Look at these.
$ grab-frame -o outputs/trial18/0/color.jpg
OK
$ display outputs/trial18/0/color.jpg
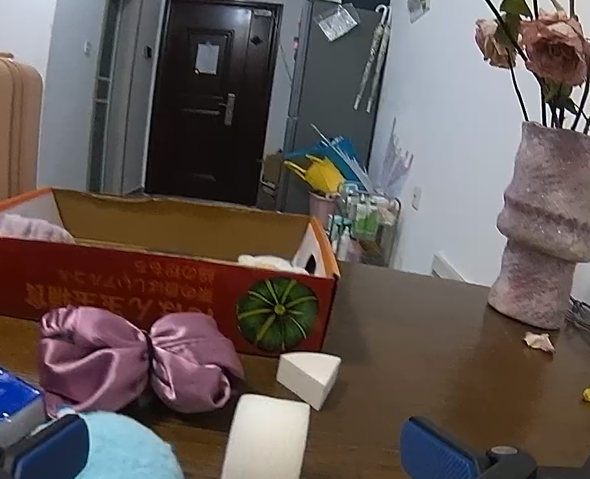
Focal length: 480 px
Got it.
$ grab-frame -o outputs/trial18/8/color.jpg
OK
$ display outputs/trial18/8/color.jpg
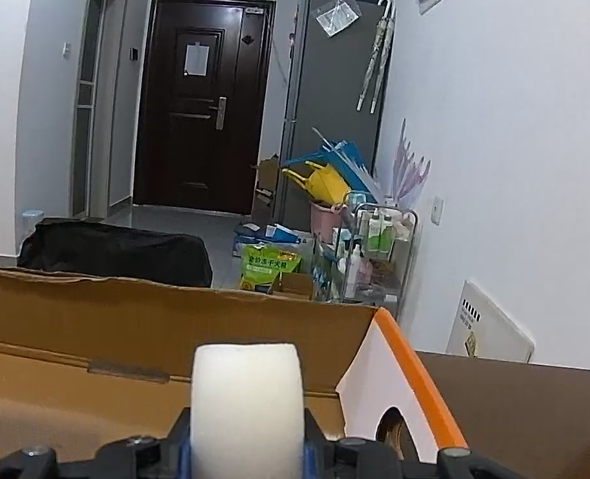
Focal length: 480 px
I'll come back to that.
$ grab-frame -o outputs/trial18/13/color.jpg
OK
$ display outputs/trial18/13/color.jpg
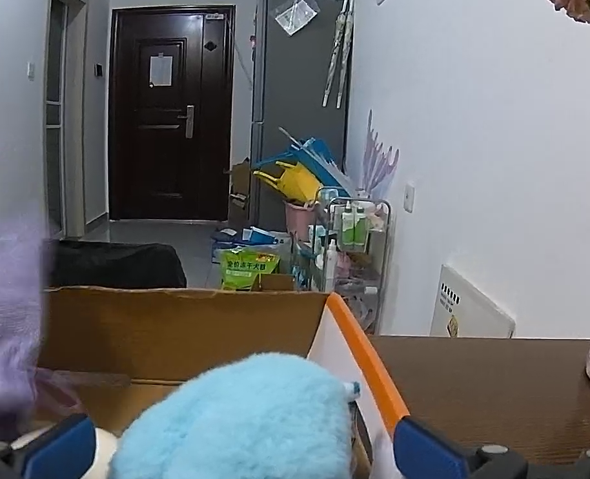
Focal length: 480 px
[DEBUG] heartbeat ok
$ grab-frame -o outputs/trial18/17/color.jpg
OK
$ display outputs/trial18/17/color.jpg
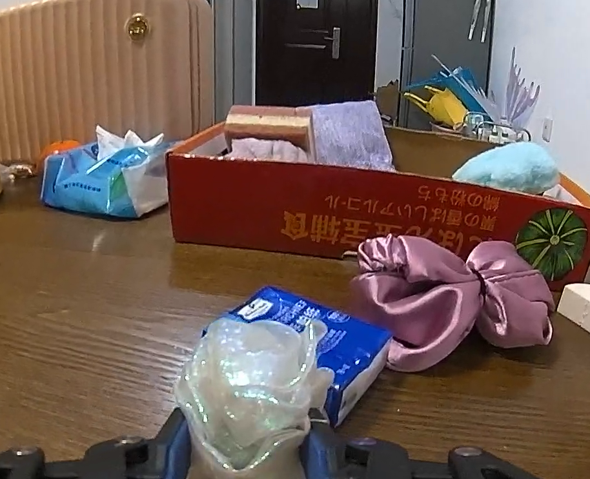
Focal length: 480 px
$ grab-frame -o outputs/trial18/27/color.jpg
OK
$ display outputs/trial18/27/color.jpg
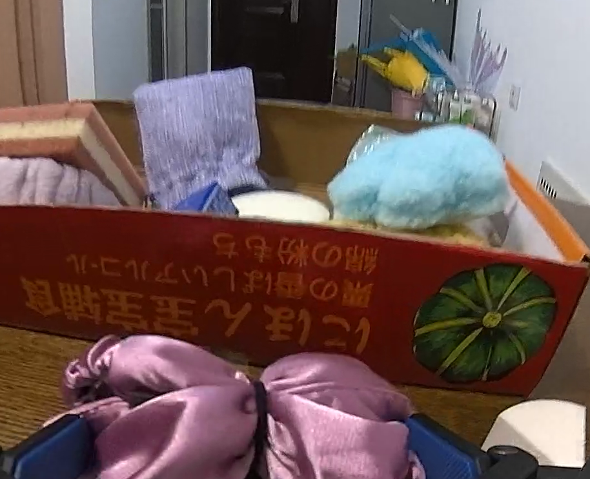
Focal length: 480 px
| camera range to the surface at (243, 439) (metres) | 0.11 |
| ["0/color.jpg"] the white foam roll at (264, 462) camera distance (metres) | 0.17 |
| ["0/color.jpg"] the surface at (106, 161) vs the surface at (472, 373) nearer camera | surface at (472, 373) |
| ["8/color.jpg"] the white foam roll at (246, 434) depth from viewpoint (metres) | 0.11 |
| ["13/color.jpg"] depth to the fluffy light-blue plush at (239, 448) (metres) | 0.12 |
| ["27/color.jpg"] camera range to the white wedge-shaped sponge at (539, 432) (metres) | 0.15 |
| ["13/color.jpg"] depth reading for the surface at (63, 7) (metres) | 3.17 |
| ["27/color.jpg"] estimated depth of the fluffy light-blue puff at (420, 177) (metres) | 0.19 |
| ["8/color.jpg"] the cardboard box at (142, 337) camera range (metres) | 0.30 |
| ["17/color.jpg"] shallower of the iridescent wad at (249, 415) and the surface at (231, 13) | iridescent wad at (249, 415) |
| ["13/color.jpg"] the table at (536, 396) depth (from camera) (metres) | 0.32 |
